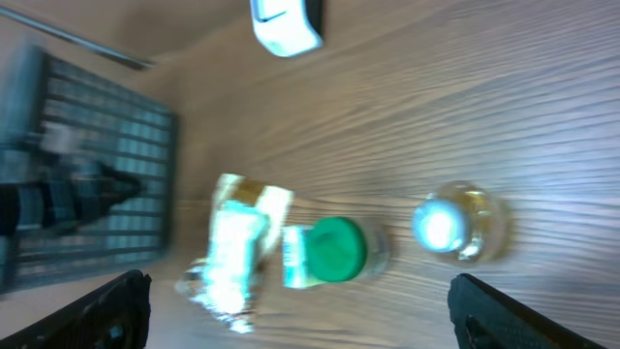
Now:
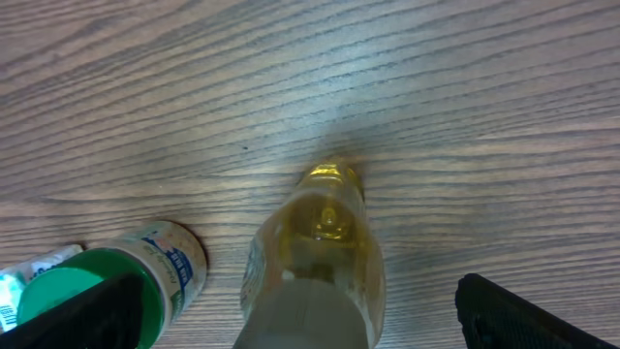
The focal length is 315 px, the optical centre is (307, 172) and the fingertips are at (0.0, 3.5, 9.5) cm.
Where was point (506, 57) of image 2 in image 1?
out of view
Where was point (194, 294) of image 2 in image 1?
[381, 266]
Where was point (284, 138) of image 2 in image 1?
[456, 178]
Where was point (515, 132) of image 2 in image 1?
out of view
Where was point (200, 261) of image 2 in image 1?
[388, 247]
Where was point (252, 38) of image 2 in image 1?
[444, 117]
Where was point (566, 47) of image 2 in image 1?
out of view
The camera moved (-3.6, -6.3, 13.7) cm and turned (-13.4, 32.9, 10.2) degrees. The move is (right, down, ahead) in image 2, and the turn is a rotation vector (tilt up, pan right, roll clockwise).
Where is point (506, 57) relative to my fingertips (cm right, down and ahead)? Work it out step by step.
Same point in image 1: out of view, so can't triangulate
Depth ≈ 19.3 cm
Right of the camera ≈ 12.4 cm
Down from the camera ≈ -7.1 cm
From the fingertips = (right, down, depth) - fingertips = (12.4, -7.1, 19.3) - (0.0, 3.5, 9.5) = (12.4, -10.6, 9.8) cm
Between the fingers? no
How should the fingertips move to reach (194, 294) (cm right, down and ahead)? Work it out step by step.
Same point in image 1: (381, 266)
Lens distortion: small
Corrected for the turn = (381, 266) rotated by (13.4, -32.9, -10.2) degrees = (204, 192)
Shift in y = 192 - 294 = -102 px
Pixels from centre = 192 - 172 = 20 px
Depth = (focal length · move down - pixels from centre · move ahead) / shift = (315 · (-6.3) - 20 · 13.7) / (-102) = (-1984.5 - 274) / (-102) = -2258.5 / (-102) = 22.1 cm
Right of the camera = (x - centre x) · depth / focal length = (194 - 307) · 22.1 / 315 = -7.9 cm
Down from the camera = (y - centre y) · depth / focal length = (294 - 172) · 22.1 / 315 = 8.6 cm
From the fingertips = (right, down, depth) - fingertips = (-7.9, 8.6, 22.1) - (0.0, 3.5, 9.5) = (-7.9, 5.1, 12.6) cm
Between the fingers? no
